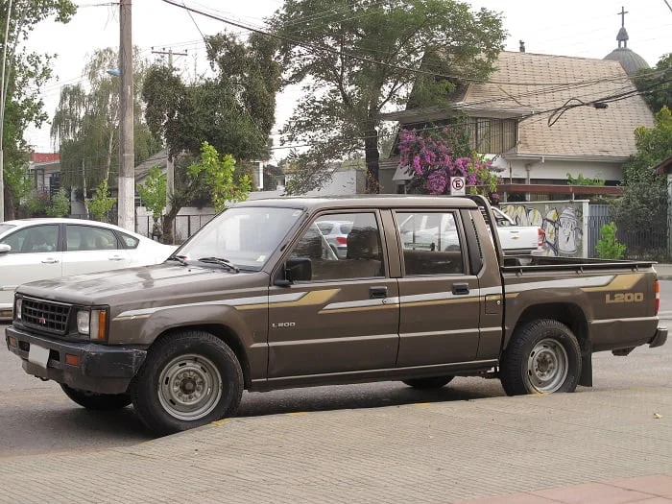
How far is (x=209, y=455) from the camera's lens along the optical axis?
239 inches

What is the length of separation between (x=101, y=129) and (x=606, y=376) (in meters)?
62.3

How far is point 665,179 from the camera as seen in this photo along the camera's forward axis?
34469mm

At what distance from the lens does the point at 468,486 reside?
213 inches

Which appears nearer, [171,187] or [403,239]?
[403,239]

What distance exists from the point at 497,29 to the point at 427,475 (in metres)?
45.5

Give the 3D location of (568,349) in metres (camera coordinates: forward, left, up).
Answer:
(8.75, -2.10, -0.88)

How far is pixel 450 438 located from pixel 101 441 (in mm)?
2564

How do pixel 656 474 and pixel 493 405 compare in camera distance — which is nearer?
pixel 656 474

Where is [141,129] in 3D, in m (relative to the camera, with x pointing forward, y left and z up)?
(72.19, 14.45, 9.13)

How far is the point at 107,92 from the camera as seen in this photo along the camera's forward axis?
2680 inches

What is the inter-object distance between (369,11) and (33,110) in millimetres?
17436

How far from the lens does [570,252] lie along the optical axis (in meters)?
34.9

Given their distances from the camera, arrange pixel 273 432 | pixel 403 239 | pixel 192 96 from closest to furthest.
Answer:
pixel 273 432 < pixel 403 239 < pixel 192 96

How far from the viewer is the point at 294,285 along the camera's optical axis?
7391 mm

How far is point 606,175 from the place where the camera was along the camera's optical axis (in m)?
49.2

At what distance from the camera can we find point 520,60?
50.8 meters

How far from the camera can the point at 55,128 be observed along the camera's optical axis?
70750 millimetres

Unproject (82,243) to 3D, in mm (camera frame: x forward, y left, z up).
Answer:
(14453, 3778, 129)

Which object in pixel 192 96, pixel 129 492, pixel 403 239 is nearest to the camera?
pixel 129 492

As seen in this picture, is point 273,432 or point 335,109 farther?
point 335,109

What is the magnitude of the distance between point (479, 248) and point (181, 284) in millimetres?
2642

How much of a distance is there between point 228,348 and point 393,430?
137 cm
